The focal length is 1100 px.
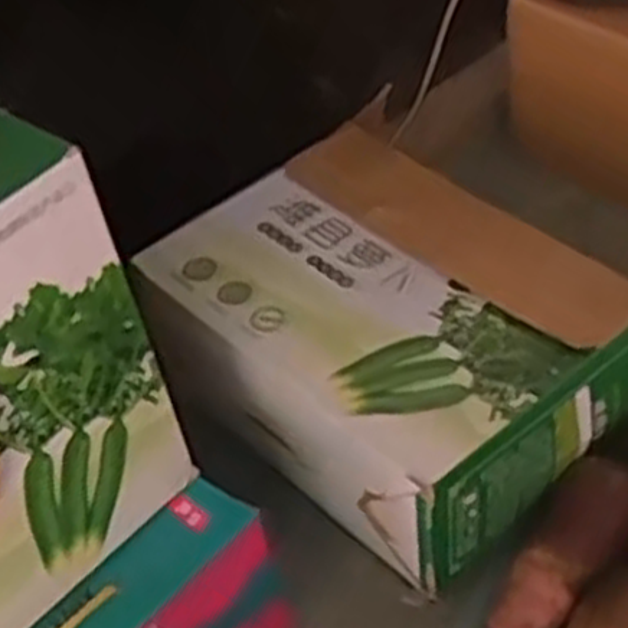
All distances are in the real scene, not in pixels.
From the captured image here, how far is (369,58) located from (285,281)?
15.73 inches

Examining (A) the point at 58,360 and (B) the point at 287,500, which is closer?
(A) the point at 58,360

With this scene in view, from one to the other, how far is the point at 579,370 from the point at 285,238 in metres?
0.289

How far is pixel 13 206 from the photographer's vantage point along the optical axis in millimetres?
575

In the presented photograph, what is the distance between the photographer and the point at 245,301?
35.07 inches

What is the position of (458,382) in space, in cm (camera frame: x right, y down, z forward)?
(10.6, 5.0, 80.2)

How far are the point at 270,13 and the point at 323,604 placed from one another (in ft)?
1.876

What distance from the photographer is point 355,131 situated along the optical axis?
42.29 inches

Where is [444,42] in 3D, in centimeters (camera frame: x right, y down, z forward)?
(14.0, -28.6, 121.5)

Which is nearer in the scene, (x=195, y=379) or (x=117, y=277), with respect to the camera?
(x=117, y=277)

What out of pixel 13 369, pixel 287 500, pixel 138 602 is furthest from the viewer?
pixel 287 500

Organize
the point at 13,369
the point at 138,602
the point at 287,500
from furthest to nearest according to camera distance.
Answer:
the point at 287,500 → the point at 138,602 → the point at 13,369

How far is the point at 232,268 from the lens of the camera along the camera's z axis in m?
0.918

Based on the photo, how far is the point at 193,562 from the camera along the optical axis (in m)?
0.718

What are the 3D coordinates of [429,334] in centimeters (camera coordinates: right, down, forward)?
(9.0, 1.7, 85.6)

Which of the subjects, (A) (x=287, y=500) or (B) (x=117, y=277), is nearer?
(B) (x=117, y=277)

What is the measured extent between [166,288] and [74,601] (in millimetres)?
302

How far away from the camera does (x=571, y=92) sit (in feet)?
3.932

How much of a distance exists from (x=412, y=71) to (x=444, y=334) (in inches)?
18.93

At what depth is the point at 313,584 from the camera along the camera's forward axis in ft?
2.722

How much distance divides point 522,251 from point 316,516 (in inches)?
10.66

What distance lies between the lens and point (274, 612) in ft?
2.651

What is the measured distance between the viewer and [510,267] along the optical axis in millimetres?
868
